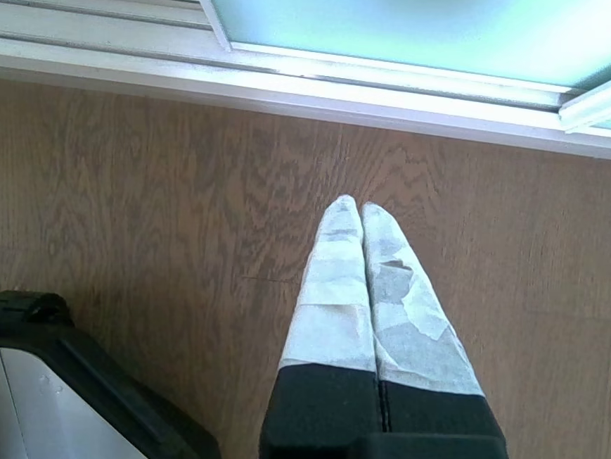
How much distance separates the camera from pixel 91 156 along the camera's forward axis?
0.61 m

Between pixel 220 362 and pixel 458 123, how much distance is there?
1.429 feet

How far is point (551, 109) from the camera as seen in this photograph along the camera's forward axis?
533 millimetres

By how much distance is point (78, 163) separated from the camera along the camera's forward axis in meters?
0.61

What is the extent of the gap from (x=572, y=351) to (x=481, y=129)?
1.093 ft

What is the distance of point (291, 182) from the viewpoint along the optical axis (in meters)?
0.61

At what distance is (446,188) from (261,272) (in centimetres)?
27.1

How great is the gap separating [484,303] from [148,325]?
456 millimetres

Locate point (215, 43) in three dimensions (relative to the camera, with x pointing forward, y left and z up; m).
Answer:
(0.533, 0.104, 0.216)

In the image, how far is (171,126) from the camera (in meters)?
0.61

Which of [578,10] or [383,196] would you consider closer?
[578,10]

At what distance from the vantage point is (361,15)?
0.42 m

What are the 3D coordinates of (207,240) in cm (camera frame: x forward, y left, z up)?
(60.7, 12.9, -1.5)

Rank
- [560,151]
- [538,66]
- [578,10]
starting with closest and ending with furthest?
1. [578,10]
2. [538,66]
3. [560,151]

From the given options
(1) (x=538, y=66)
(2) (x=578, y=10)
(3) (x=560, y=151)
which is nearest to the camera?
(2) (x=578, y=10)

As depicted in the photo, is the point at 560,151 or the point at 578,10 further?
the point at 560,151

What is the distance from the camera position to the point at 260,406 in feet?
2.01

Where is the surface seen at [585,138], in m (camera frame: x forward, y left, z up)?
(0.545, -0.342, 0.111)

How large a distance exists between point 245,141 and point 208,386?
33.1 cm

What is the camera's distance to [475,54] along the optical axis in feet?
1.54

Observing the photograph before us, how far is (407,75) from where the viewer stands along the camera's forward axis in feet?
1.72

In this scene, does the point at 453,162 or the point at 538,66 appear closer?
the point at 538,66

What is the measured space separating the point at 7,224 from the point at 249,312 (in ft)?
1.12
